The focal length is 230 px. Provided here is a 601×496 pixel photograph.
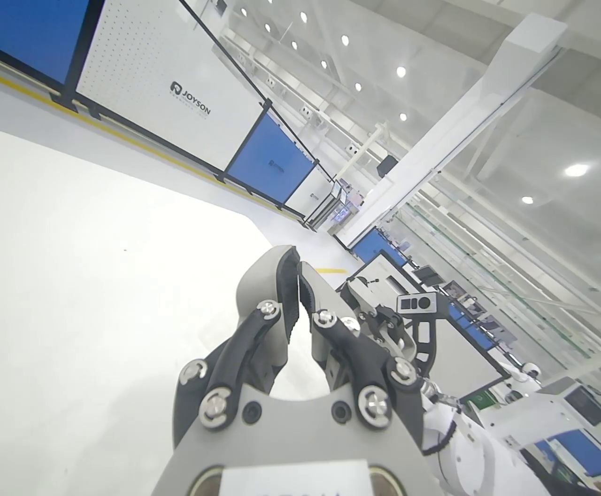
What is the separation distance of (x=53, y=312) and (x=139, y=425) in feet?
0.425

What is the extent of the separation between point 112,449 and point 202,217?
0.424 m

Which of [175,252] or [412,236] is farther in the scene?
[412,236]

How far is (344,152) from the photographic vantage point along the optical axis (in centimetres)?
510.8

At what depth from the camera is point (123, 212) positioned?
0.330 m

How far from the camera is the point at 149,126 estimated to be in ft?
5.730

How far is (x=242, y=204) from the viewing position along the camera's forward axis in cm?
246.4

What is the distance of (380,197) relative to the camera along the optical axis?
3723 millimetres

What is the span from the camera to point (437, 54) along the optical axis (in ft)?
9.889

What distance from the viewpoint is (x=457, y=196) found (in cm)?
444.1

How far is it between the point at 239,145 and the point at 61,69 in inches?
52.91

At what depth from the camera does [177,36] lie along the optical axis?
1.431m

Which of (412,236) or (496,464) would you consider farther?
(412,236)

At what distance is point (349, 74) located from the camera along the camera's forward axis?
4595 millimetres

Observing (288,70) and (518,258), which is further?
(288,70)

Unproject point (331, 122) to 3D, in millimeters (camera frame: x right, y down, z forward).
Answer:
(826, -3370, 5113)

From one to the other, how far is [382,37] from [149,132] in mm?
4085

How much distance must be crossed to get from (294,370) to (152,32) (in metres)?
2.188

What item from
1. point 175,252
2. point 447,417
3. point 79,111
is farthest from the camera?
point 79,111

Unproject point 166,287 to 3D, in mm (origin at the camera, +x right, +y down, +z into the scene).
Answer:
(-183, 36, 294)

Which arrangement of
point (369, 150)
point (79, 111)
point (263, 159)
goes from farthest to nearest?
point (369, 150) → point (263, 159) → point (79, 111)

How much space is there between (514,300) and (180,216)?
5883mm

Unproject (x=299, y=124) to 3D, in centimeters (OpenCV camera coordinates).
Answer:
(6.5, -338.7, 519.2)
